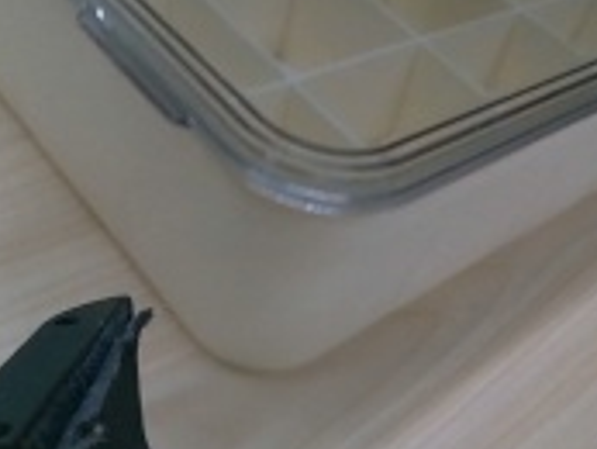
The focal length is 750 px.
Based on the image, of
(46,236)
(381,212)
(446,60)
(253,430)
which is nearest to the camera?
(381,212)

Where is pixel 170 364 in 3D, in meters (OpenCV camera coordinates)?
(-0.036, 0.039, 0.207)

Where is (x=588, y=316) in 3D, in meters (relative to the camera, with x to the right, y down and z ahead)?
(0.102, 0.032, 0.259)

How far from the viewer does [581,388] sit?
0.24 meters

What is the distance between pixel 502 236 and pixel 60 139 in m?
0.15

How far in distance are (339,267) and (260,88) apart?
0.271 feet

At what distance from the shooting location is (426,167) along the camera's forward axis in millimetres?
157

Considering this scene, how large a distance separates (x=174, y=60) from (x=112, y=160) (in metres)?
0.05

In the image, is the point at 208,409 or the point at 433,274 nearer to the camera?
the point at 208,409

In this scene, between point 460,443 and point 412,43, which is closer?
point 460,443

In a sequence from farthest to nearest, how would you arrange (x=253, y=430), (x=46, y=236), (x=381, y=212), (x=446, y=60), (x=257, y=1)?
(x=257, y=1) > (x=446, y=60) > (x=46, y=236) > (x=253, y=430) > (x=381, y=212)

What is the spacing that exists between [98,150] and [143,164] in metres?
0.03

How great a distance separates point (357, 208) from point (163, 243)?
0.07 m

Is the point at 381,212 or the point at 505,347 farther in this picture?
the point at 505,347

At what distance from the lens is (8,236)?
0.736ft

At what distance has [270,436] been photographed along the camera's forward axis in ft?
0.65

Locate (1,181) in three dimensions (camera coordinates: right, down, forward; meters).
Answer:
(-0.094, -0.013, 0.239)

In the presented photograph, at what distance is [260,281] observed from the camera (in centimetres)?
17.6

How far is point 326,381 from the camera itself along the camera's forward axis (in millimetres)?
215

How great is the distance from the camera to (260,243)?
0.545 feet

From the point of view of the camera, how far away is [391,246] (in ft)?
0.61

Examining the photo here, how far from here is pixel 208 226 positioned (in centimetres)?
17.5

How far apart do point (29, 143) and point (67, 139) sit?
3.4cm
